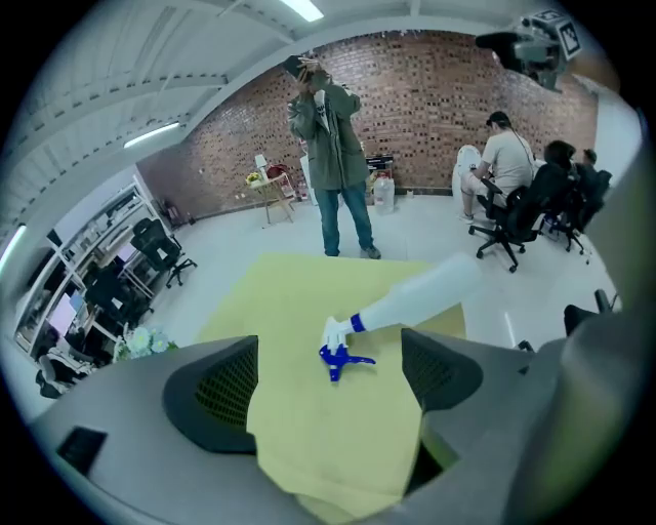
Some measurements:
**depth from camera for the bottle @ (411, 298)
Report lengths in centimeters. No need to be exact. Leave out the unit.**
21

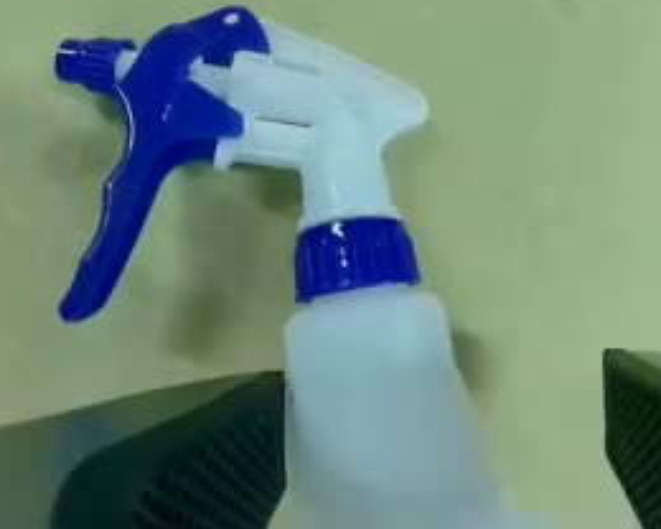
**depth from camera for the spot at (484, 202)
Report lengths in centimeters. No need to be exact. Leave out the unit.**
13

